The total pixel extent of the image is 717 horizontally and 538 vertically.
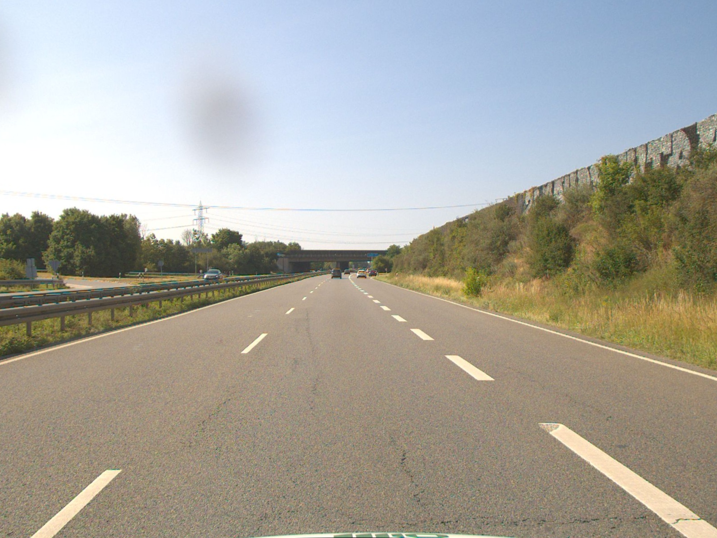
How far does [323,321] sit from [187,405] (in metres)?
13.8

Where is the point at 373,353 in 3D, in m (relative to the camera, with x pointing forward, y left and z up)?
(13.54, -0.29, -1.52)

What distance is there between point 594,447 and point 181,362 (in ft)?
25.4

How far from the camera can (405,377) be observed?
34.7 ft

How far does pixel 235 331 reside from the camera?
18.0 metres

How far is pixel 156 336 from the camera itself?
17.0 m

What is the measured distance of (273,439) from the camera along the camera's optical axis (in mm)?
6558

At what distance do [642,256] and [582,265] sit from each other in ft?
16.3

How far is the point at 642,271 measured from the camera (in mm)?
24359

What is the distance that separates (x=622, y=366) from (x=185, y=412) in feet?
24.6

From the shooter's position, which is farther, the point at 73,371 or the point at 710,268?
the point at 710,268

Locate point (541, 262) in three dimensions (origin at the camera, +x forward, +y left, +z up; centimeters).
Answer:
(3608, -909, 28)

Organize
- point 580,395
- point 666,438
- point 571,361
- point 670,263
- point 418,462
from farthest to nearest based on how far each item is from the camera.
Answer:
point 670,263, point 571,361, point 580,395, point 666,438, point 418,462

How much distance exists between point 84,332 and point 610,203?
73.7 ft

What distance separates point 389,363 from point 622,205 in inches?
839

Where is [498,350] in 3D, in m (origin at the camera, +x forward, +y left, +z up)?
(14.25, -2.74, -1.53)

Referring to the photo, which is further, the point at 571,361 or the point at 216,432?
the point at 571,361

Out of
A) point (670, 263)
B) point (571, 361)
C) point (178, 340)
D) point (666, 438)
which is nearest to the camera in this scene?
point (666, 438)

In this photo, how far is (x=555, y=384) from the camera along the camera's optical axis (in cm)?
1000

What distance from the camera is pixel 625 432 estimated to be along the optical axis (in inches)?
273

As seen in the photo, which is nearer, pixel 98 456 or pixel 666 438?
pixel 98 456

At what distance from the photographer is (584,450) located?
624cm

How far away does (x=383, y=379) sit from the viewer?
10.4 meters
